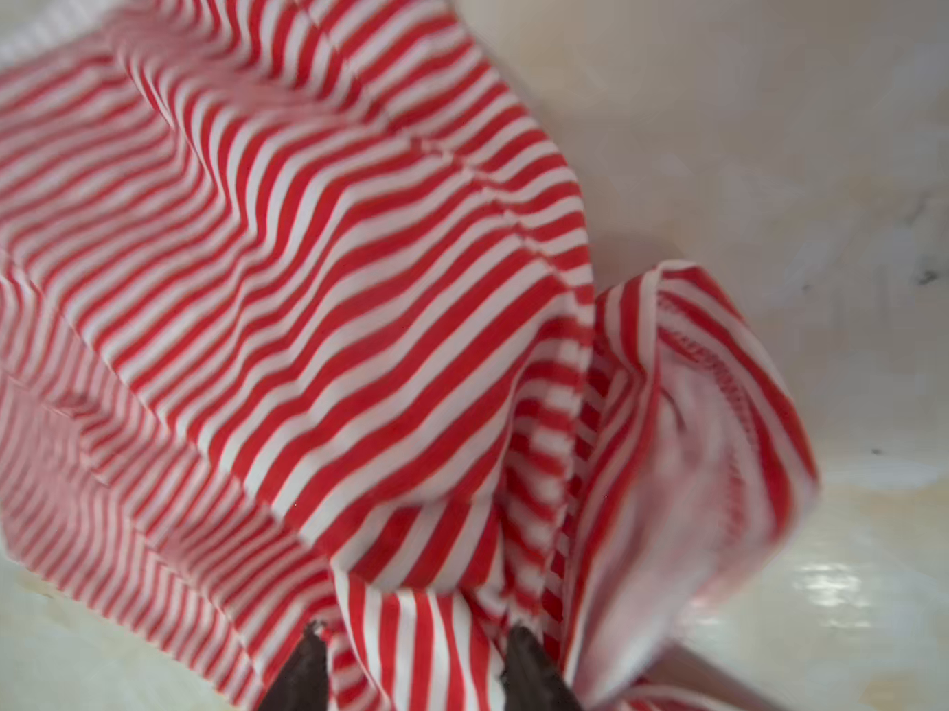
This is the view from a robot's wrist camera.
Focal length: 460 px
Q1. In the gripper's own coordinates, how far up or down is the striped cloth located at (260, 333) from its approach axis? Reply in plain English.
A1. In the gripper's frame, the vertical correction needed to align with the striped cloth located at (260, 333) is 28 mm up.

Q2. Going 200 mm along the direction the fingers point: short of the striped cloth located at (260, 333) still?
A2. no

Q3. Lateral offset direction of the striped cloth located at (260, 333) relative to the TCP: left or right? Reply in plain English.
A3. To grasp the striped cloth located at (260, 333), the jaws have to slide left.

